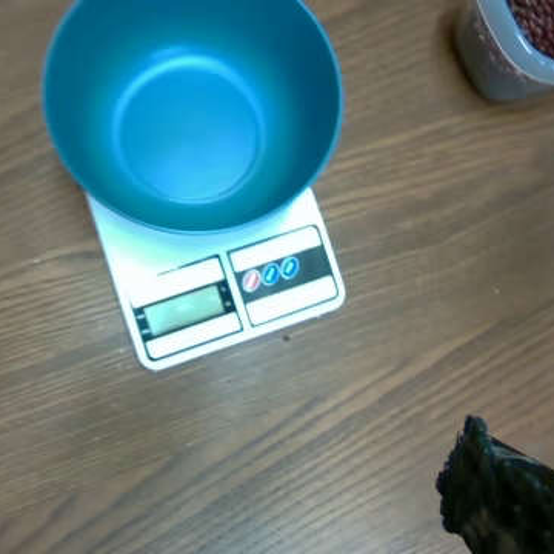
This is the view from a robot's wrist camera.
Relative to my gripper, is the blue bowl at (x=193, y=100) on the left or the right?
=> left
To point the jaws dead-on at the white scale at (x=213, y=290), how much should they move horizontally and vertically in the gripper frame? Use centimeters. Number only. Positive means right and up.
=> (-0.4, -8.6)
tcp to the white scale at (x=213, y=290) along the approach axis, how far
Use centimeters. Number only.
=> 23.5
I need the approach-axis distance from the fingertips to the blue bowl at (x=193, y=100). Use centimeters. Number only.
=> 29.0
